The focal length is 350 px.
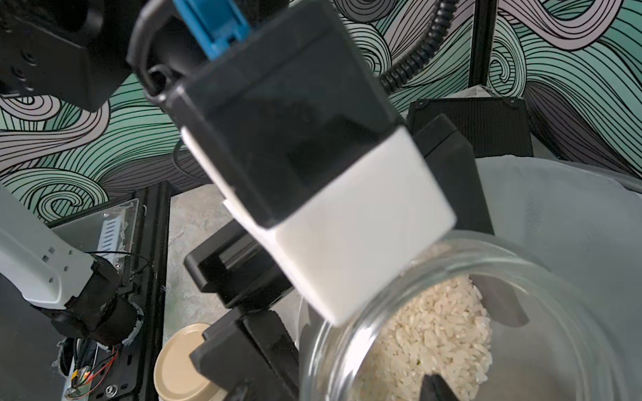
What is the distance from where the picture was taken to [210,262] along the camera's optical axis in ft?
0.451

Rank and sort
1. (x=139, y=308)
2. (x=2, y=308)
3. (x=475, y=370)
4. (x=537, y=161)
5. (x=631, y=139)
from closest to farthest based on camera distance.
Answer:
(x=475, y=370) → (x=537, y=161) → (x=631, y=139) → (x=139, y=308) → (x=2, y=308)

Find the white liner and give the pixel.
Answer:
(637, 265)

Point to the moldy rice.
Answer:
(425,346)

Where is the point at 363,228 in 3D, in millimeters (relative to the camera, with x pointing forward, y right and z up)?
(62, 8, -5)

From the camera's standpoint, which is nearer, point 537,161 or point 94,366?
point 537,161

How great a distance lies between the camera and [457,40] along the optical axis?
728mm

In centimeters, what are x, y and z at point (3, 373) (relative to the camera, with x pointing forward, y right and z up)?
(58.0, -50.1, -25.5)

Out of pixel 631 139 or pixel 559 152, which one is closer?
pixel 631 139

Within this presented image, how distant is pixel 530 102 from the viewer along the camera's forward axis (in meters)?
0.642

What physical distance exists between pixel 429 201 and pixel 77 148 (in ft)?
2.715

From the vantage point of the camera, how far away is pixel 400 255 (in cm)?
6.4

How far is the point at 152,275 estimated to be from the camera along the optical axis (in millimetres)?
644

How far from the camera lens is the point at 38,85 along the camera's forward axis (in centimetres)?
17.1

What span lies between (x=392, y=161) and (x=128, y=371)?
594 millimetres

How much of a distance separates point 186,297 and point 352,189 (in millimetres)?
621

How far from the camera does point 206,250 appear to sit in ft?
0.455

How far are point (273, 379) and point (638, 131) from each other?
1.878 feet

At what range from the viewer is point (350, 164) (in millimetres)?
61
